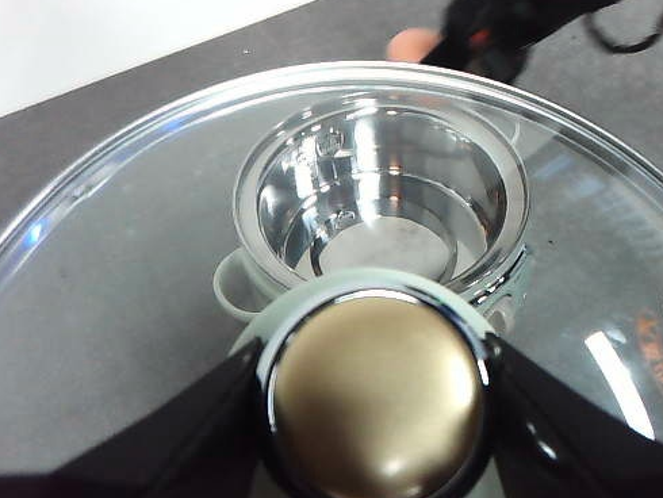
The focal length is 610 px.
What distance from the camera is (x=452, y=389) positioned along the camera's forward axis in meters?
0.106

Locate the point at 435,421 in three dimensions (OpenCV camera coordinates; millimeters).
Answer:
(17, 29, 103)

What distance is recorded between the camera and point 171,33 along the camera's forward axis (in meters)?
0.828

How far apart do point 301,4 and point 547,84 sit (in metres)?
0.379

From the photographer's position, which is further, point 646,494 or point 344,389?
point 344,389

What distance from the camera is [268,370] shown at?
0.117 meters

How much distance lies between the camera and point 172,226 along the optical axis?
2.115ft

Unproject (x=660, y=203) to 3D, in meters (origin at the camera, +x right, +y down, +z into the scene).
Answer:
(0.105, -0.014, 0.190)

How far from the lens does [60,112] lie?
78.4cm

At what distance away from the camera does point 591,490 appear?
7.6 centimetres

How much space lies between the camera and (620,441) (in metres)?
0.084

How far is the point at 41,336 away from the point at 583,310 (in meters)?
0.486

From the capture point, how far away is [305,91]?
20.2 cm

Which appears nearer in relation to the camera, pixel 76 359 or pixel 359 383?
pixel 359 383

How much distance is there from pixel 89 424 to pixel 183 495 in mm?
492

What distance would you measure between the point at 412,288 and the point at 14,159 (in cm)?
74.0

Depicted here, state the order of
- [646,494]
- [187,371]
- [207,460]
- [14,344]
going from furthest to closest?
1. [14,344]
2. [187,371]
3. [207,460]
4. [646,494]
